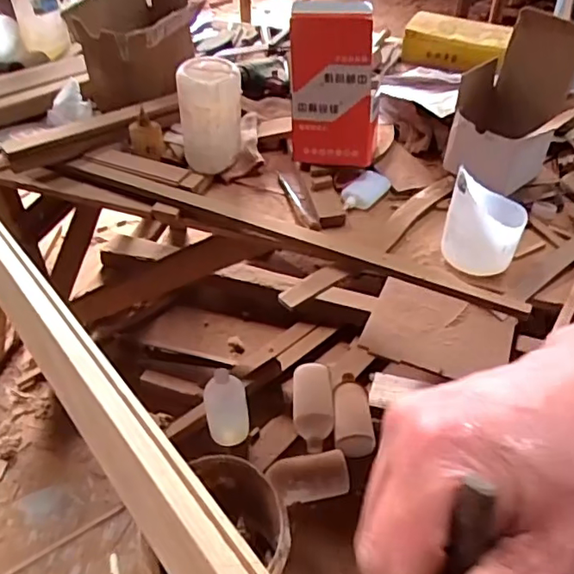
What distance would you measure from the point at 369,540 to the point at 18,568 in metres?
1.21

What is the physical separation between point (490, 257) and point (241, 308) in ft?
3.03

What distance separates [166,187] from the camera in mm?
850

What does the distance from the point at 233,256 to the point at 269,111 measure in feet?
0.87

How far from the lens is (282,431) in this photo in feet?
4.36

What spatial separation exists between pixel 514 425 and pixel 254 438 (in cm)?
121.1

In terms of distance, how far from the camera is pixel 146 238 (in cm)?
155.1

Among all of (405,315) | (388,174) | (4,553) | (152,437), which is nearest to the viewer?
(152,437)

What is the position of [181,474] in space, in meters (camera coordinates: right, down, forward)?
(-0.066, 0.118, 0.364)

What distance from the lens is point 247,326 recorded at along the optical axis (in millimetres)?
1573

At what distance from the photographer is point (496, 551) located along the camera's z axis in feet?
0.57

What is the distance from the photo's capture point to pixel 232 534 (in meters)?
0.34

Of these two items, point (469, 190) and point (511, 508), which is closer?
point (511, 508)

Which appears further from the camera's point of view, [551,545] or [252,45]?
[252,45]

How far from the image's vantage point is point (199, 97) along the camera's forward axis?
79.2 centimetres

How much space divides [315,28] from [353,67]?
7.4cm

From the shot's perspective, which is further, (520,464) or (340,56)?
(340,56)

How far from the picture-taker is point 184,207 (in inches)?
32.69

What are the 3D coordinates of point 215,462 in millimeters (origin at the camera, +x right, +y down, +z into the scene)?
(-129, 318, 1049)

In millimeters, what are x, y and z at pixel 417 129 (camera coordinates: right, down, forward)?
(221, -266, 978)

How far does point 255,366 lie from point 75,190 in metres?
0.77

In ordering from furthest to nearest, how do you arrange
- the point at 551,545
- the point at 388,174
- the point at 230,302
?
the point at 230,302, the point at 388,174, the point at 551,545

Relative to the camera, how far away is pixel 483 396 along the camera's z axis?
0.19 m
